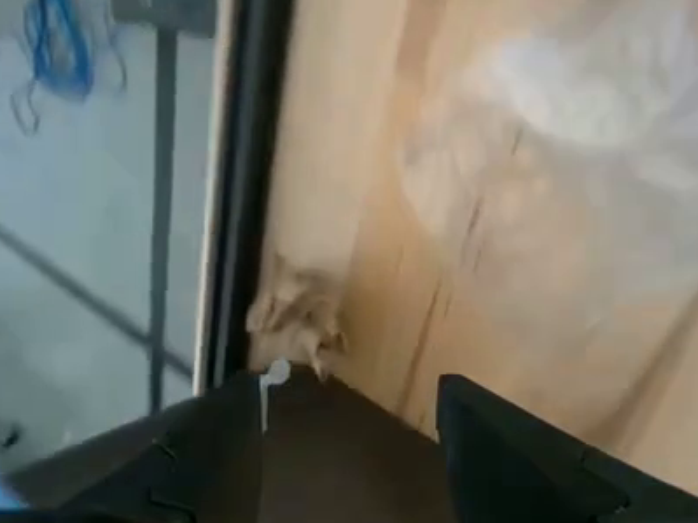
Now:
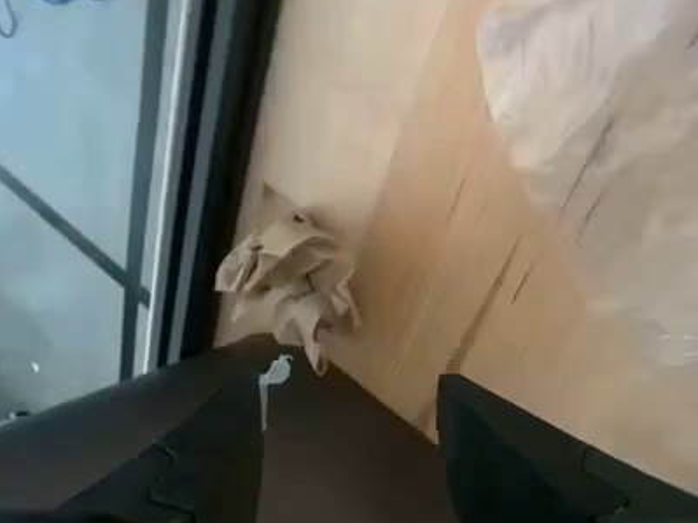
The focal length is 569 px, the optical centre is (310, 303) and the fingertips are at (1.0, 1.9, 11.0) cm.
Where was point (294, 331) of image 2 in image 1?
[303, 352]
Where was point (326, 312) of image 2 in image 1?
[323, 336]
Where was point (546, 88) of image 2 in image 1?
[437, 187]
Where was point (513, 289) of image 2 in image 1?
[441, 313]
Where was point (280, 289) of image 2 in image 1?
[291, 325]
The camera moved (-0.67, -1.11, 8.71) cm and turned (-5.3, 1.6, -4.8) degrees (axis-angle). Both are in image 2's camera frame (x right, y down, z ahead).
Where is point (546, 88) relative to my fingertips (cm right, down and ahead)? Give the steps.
In image 1: (437, 187)
Lens distortion: small
Corrected for the turn = (437, 187) rotated by (5.3, -1.6, 4.8) degrees = (435, 143)
Parallax in x = 435 - 546 = -111 px
Pixels from centre = 435 - 310 = 125 px
Depth = (focal length * move right - pixels from centre * move ahead) / parallax = (569 * (-0.67) - 125 * 8.71) / (-111) = (-381.23 - 1088.75) / (-111) = -1469.98 / (-111) = 13.2 cm
Right of the camera = (x - centre x) * depth / focal length = (546 - 310) * 13.2 / 569 = 5.5 cm
Down from the camera = (y - centre y) * depth / focal length = (88 - 303) * 13.2 / 569 = -5.0 cm
Offset = (right, down, depth) - fingertips = (5.5, -5.0, 13.2) - (1.0, 1.9, 11.0) = (4.5, -6.9, 2.2) cm
Between the fingers? no
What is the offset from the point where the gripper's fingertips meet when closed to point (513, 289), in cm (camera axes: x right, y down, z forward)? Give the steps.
In image 1: (441, 313)
Lens distortion: small
Corrected for the turn = (441, 313) rotated by (5.3, -1.6, 4.8) degrees = (426, 271)
Parallax in x = 426 - 513 = -87 px
Pixels from centre = 426 - 310 = 116 px
Depth = (focal length * move right - pixels from centre * move ahead) / parallax = (569 * (-0.67) - 116 * 8.71) / (-87) = (-381.23 - 1010.36) / (-87) = -1391.59 / (-87) = 16.0 cm
Right of the camera = (x - centre x) * depth / focal length = (513 - 310) * 16.0 / 569 = 5.7 cm
Down from the camera = (y - centre y) * depth / focal length = (289 - 303) * 16.0 / 569 = -0.4 cm
Offset = (right, down, depth) - fingertips = (5.7, -0.4, 16.0) - (1.0, 1.9, 11.0) = (4.7, -2.3, 5.0) cm
Between the fingers? no
